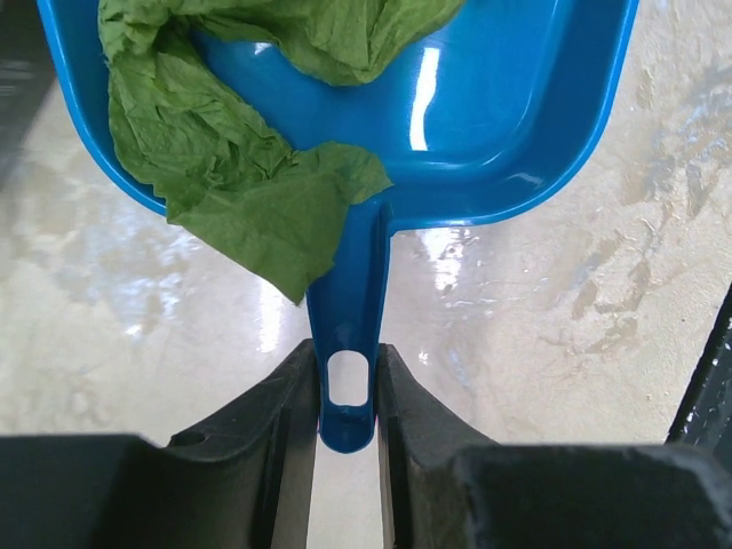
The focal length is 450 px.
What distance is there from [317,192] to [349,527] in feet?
0.712

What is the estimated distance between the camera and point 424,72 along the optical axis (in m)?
0.117

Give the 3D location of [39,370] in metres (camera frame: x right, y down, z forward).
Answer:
(-0.155, 0.043, 0.205)

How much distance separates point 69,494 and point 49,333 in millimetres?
210

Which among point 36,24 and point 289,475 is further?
point 36,24

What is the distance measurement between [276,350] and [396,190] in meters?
0.117

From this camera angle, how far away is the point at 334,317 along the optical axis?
0.124m

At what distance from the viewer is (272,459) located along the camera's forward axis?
71mm

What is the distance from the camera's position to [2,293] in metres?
0.191

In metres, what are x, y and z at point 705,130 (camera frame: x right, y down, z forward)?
(0.134, -0.059, 0.178)

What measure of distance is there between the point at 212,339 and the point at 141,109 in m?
0.127

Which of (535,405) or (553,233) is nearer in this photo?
(553,233)

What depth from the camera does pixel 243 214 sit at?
8.7cm

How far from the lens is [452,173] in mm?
122

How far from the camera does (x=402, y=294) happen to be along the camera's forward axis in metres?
0.198

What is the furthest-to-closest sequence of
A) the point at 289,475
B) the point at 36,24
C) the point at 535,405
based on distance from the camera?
the point at 535,405 → the point at 36,24 → the point at 289,475

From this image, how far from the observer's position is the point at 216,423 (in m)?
0.081
